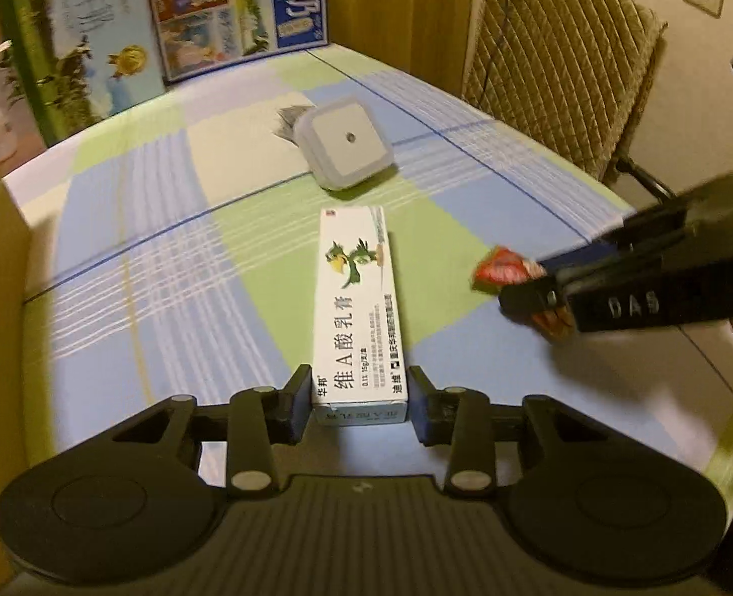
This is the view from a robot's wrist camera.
Q: I'd like the distance from the camera to the point at (526, 340). I need it in meters.
A: 0.19 meters
Q: Work out how far the point at (79, 334) is from the camera's viewpoint. I need it in meters.
A: 0.19 meters
Q: Based on this photo, what's the distance between the point at (107, 211) and the point at (79, 334), in meters?
A: 0.13 meters
Q: How far back from the lens is the point at (107, 211), in meters?
A: 0.27 meters
